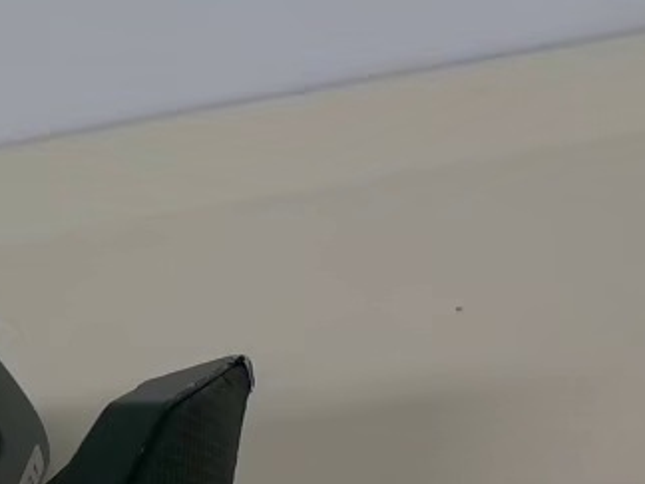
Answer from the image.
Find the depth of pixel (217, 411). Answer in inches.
3.6 inches

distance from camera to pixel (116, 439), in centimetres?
7.4 centimetres

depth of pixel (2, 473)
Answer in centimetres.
14.2 centimetres

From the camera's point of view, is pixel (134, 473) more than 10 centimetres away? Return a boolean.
false

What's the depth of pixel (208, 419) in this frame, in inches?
3.4 inches

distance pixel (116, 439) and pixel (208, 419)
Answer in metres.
0.015 metres

